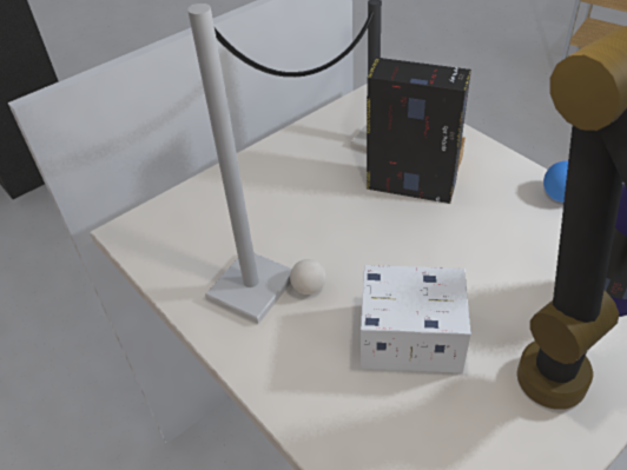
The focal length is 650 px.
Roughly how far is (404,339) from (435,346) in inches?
1.59

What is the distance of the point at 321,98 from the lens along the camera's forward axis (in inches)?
55.03

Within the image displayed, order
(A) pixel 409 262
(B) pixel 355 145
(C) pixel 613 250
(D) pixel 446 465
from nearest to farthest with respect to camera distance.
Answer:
(D) pixel 446 465 < (C) pixel 613 250 < (A) pixel 409 262 < (B) pixel 355 145

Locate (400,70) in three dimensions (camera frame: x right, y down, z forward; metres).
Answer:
(0.127, -0.242, 0.948)

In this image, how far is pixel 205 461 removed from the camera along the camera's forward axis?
1680mm

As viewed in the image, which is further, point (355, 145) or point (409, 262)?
point (355, 145)

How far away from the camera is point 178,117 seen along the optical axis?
117.5cm

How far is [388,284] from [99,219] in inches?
23.54

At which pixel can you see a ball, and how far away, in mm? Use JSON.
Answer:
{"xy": [308, 277], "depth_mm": 909}

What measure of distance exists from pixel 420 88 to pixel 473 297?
308 millimetres

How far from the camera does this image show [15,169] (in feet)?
7.784

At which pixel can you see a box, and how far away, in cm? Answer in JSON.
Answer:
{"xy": [414, 318], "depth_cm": 79.7}

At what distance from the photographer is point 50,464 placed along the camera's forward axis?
1700 millimetres

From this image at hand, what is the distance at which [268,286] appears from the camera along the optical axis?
93.9 centimetres

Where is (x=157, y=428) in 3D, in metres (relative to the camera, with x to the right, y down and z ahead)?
(-0.416, 0.516, 1.753)

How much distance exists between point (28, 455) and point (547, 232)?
1.438 meters

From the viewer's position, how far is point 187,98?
1166 millimetres

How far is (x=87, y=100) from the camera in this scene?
40.96 inches
